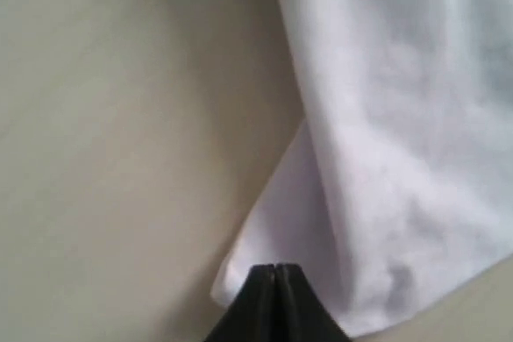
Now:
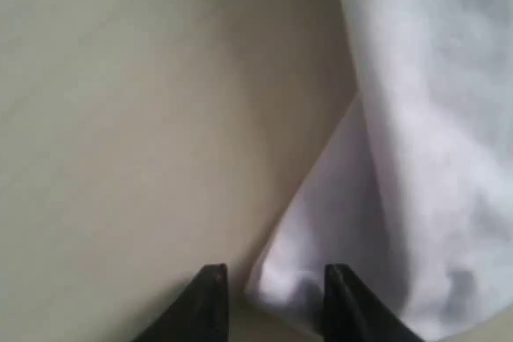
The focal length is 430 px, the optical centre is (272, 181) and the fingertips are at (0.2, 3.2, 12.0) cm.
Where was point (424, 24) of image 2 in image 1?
[360, 52]
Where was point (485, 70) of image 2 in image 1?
[415, 90]
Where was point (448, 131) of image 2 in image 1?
[384, 145]
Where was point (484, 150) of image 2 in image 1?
[417, 160]
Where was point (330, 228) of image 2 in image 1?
[286, 232]
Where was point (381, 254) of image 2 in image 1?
[331, 255]
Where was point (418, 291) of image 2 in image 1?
[362, 287]
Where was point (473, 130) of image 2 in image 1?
[407, 143]
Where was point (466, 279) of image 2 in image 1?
[405, 274]
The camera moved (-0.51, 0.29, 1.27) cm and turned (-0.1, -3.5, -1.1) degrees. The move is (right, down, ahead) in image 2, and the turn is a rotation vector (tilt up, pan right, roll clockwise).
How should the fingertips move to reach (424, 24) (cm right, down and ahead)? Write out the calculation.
In image 1: (360, 52)
Lens distortion: small
Corrected for the turn = (360, 52) rotated by (0.1, 3.5, 1.1) degrees = (390, 51)
Parallax in x = 390 - 424 = -34 px
Pixels from centre = 390 - 272 = 118 px
Depth = (focal length × move right - pixels from centre × move ahead) / parallax = (430 × (-0.51) - 118 × 1.27) / (-34) = (-219.3 - 149.86) / (-34) = -369.16 / (-34) = 10.9 cm
Right of the camera = (x - centre x) × depth / focal length = (424 - 272) × 10.9 / 430 = 3.9 cm
Down from the camera = (y - centre y) × depth / focal length = (24 - 181) × 10.9 / 430 = -4.0 cm
From the fingertips = (right, down, depth) - fingertips = (3.9, -4.0, 10.9) - (0.2, 3.2, 12.0) = (3.7, -7.2, -1.1) cm
Would closing now pinch that exact spot? no
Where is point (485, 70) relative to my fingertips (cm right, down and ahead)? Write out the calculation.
In image 1: (415, 90)
Lens distortion: small
Corrected for the turn = (415, 90) rotated by (0.1, 3.5, 1.1) degrees = (447, 90)
Parallax in x = 447 - 485 = -38 px
Pixels from centre = 447 - 272 = 175 px
Depth = (focal length × move right - pixels from centre × move ahead) / parallax = (430 × (-0.51) - 175 × 1.27) / (-38) = (-219.3 - 222.25) / (-38) = -441.55 / (-38) = 11.6 cm
Right of the camera = (x - centre x) × depth / focal length = (485 - 272) × 11.6 / 430 = 5.7 cm
Down from the camera = (y - centre y) × depth / focal length = (70 - 181) × 11.6 / 430 = -3.0 cm
From the fingertips = (right, down, depth) - fingertips = (5.7, -3.0, 11.6) - (0.2, 3.2, 12.0) = (5.5, -6.2, -0.4) cm
Would closing now pinch that exact spot? no
